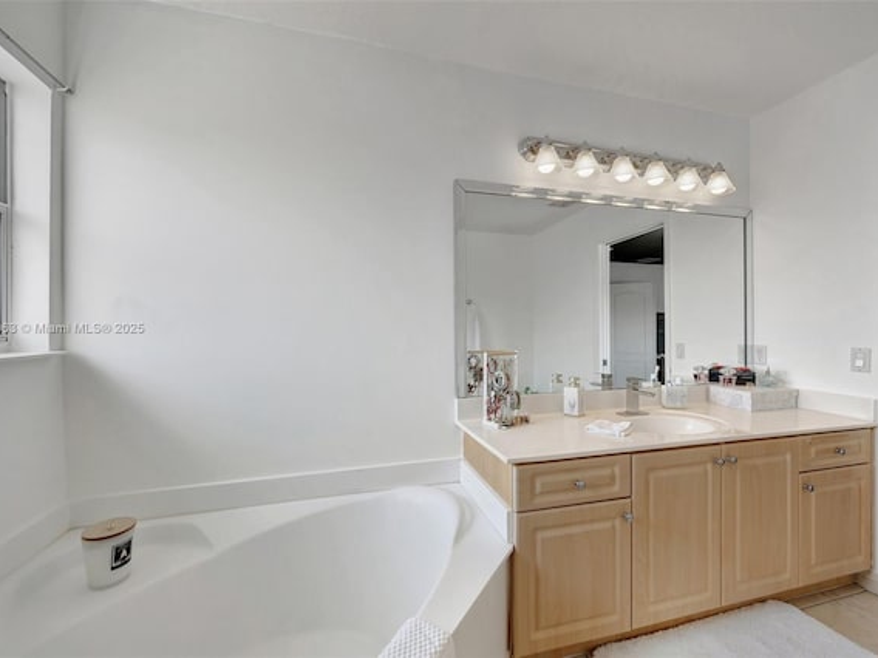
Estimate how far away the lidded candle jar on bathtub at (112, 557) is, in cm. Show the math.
Endpoints: (108, 518), (108, 587)
Actual size ~ 21.4 cm
Size in the image = 587 - 518 = 69 px
Focal length ~ 390 px
Distance from the camera = focal length * actual size / size in the image = 390 * 21.4 / 69 = 121.0 cm
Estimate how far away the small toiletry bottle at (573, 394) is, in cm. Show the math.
Endpoints: (572, 376), (572, 416)
Actual size ~ 20.1 cm
Size in the image = 416 - 376 = 40 px
Distance from the camera = focal length * actual size / size in the image = 390 * 20.1 / 40 = 196.0 cm
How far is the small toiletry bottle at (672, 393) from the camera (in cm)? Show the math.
Endpoints: (674, 378), (674, 408)
Actual size ~ 16.5 cm
Size in the image = 408 - 378 = 30 px
Distance from the camera = focal length * actual size / size in the image = 390 * 16.5 / 30 = 214.5 cm
